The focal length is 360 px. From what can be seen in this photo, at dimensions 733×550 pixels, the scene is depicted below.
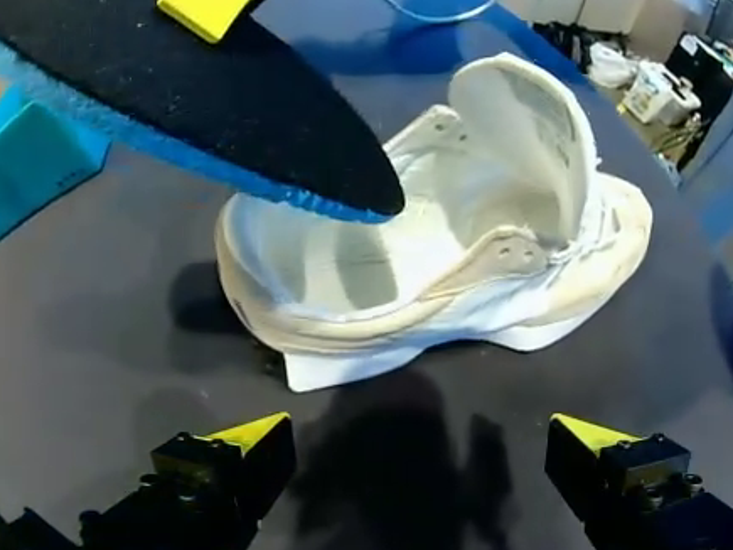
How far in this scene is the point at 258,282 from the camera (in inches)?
5.19

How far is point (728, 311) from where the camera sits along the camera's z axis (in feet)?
0.682

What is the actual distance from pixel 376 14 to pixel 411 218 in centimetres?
45.3

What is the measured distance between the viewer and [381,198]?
0.095 metres

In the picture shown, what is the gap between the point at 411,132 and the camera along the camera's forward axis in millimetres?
161

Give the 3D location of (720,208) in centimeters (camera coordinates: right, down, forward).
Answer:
(62.1, -13.0, 39.0)

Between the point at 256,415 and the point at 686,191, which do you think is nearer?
the point at 256,415

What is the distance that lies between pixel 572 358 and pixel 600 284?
61mm

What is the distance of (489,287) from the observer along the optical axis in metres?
0.146

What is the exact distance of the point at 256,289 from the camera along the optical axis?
0.135 metres

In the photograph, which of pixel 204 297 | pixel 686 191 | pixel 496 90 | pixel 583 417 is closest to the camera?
pixel 496 90

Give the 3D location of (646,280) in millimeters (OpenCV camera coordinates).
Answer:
(232, 3, 232)

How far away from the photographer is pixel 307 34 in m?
0.432

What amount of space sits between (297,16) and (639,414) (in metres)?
0.686

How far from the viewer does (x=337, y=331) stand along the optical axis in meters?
0.148

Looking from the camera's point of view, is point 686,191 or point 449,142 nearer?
point 449,142

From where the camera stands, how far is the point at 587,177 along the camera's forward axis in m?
0.095

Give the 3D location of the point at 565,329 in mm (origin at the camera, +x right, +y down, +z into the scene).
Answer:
(130, 36, 207)

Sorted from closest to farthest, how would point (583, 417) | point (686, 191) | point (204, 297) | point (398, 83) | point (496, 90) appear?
point (496, 90), point (583, 417), point (204, 297), point (398, 83), point (686, 191)

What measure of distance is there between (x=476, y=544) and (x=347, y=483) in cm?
8.8

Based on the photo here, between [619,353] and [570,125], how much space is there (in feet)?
0.642

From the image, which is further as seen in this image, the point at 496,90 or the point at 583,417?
the point at 583,417

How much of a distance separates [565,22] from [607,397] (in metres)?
2.650
